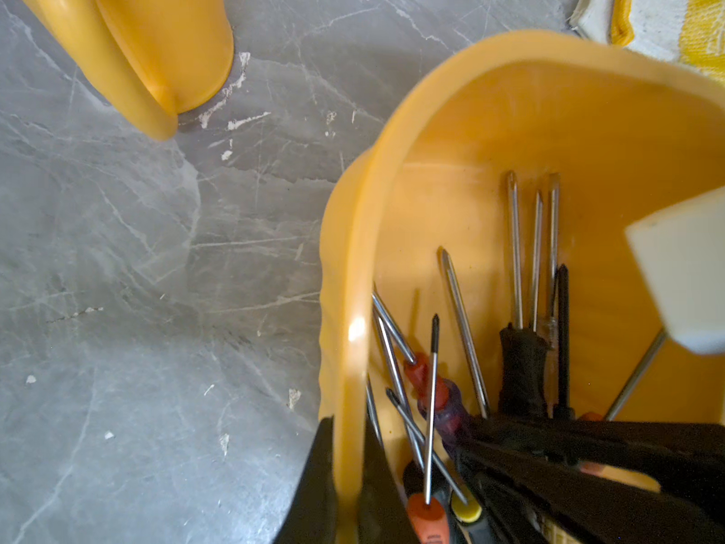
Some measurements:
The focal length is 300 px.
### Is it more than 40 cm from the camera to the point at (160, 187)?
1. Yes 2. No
2

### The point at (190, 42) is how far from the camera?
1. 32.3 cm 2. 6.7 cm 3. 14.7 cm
3

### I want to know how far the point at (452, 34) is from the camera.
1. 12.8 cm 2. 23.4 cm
2

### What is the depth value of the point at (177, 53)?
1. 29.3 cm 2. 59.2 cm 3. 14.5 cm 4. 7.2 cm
3

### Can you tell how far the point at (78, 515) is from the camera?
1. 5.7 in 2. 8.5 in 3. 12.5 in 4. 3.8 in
1

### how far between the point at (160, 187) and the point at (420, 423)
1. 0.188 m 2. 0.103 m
1

